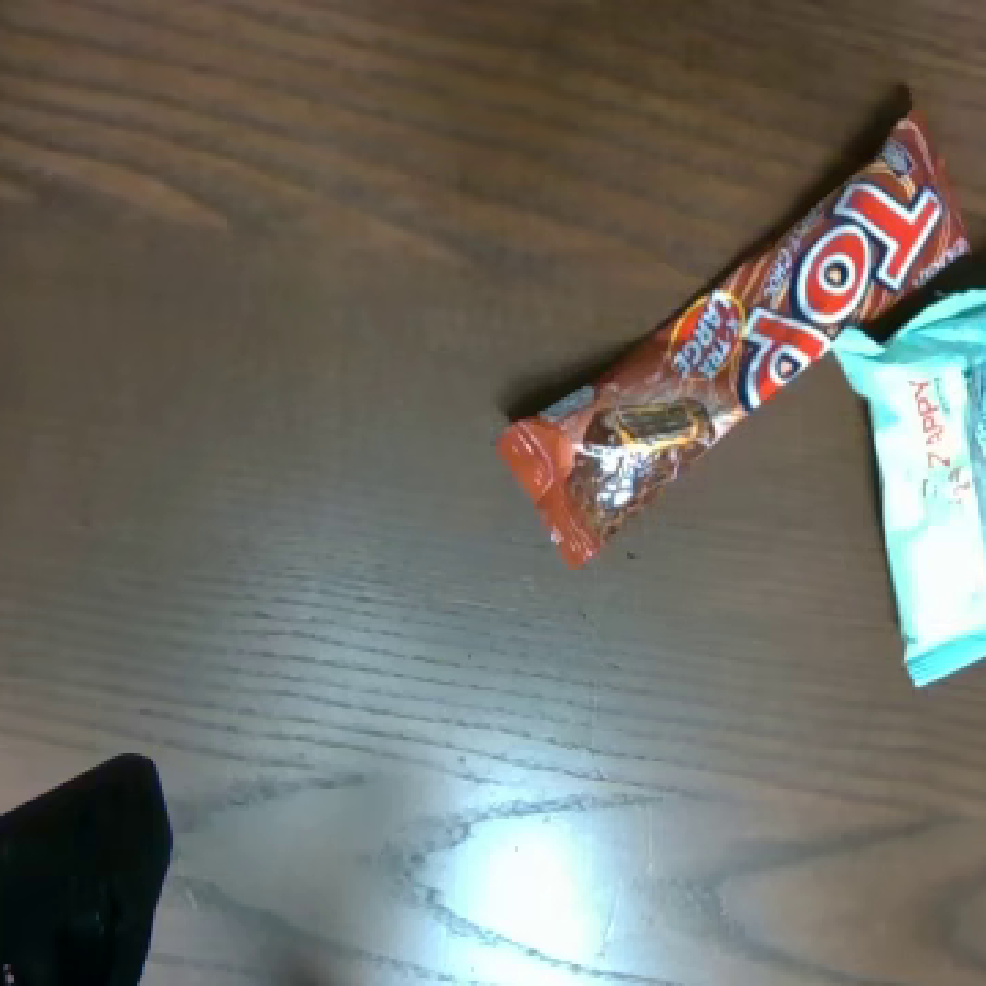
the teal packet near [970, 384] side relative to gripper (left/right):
right
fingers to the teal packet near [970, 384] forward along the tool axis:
19.6 cm
